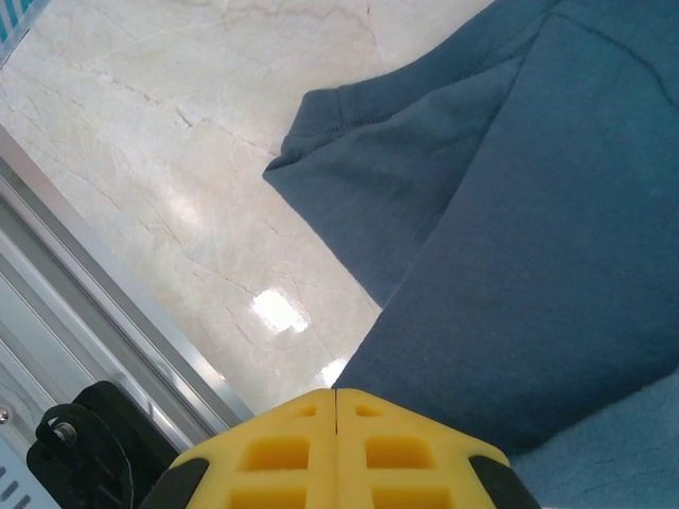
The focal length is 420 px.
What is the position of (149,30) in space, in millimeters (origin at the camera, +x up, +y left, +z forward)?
(114, 93, 207)

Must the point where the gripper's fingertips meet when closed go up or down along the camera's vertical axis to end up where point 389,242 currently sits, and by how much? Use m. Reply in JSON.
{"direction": "up", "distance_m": 0.041}

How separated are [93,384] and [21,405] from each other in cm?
5.2

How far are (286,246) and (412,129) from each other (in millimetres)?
78

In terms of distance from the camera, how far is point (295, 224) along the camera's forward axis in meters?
0.20

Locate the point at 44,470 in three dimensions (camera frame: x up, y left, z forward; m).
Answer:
(-0.122, 0.164, 0.234)

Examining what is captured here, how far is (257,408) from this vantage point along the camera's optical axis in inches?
8.32

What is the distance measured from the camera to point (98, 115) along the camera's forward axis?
0.22 metres

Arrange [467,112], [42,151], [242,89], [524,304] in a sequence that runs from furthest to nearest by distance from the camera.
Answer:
[42,151], [242,89], [467,112], [524,304]

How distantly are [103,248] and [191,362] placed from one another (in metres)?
0.08

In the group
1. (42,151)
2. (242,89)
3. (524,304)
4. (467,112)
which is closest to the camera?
(524,304)

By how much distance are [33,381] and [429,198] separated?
239 mm

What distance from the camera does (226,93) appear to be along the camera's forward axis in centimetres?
20.2

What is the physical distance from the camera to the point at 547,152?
6.47 inches

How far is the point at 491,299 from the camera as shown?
15.0cm

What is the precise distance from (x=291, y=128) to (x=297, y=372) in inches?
4.64

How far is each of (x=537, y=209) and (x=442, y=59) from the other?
7.6cm

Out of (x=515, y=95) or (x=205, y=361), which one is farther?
(x=205, y=361)

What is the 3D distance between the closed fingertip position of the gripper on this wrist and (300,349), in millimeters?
113

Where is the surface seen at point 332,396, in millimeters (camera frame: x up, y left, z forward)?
(-29, 0, 85)

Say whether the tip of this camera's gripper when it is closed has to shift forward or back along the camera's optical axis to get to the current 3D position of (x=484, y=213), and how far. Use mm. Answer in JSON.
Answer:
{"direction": "forward", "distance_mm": 68}

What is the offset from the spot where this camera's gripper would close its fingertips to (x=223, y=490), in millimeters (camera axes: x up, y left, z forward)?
(3, 16, -37)

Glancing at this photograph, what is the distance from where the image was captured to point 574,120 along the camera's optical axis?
0.17 meters

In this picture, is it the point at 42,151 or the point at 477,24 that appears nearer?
the point at 477,24

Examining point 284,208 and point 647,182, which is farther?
point 284,208

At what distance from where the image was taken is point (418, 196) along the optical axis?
0.18 meters

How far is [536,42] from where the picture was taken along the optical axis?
0.17 meters
